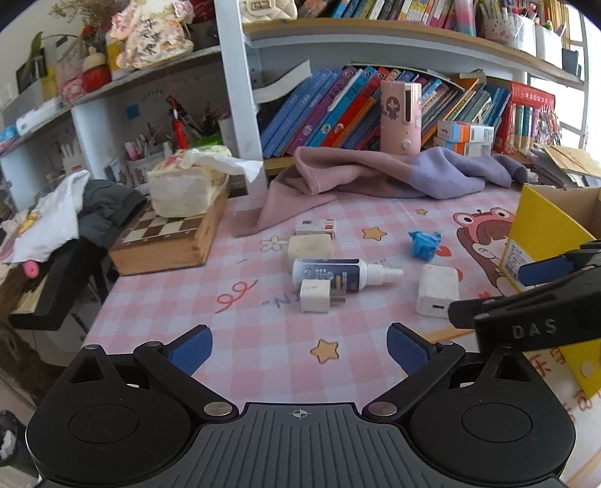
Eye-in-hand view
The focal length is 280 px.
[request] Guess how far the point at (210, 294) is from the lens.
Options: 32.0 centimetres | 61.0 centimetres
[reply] 32.0 centimetres
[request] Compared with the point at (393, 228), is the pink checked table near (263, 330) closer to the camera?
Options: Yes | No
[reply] Yes
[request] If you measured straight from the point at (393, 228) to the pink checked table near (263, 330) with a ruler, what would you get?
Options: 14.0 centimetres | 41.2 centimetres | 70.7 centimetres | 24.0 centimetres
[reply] 24.0 centimetres
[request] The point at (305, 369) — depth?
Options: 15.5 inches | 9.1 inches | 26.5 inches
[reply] 9.1 inches
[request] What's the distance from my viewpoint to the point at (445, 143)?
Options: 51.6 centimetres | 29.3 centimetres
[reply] 51.6 centimetres
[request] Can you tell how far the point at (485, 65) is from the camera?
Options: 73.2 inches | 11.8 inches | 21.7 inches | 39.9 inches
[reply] 21.7 inches
